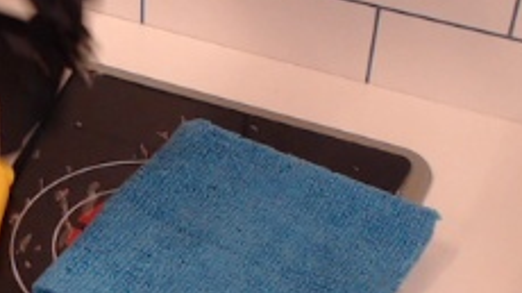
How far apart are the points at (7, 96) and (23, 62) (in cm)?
1.6
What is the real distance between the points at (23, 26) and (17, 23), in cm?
0.8
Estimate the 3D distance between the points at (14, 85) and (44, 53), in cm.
1.4
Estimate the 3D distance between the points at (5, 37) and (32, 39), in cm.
1.1
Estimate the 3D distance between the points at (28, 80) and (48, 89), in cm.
3.2
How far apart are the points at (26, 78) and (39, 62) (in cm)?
0.7
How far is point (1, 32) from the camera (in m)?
0.43
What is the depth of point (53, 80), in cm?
44.9
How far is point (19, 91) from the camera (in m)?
0.43
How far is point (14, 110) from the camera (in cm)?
43.3
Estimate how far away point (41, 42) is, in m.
0.41
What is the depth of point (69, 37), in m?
0.42
